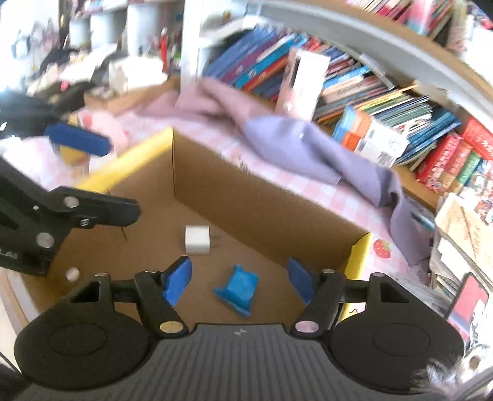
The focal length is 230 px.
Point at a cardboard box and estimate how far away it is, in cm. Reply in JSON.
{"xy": [246, 197], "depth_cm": 23.7}
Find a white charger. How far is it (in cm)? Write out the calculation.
Location: (198, 240)
Edge pixels: (197, 225), (197, 255)
Span in the image = 255 - 225 = 30 px
Real span ≈ 3.6 cm
Depth = focal length · real span / span in the image = 230 · 3.6 / 30 = 27.6 cm
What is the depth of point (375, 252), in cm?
30.9
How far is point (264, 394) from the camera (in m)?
0.033
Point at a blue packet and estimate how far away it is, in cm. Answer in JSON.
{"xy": [239, 290], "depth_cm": 22.9}
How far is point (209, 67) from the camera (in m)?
0.571
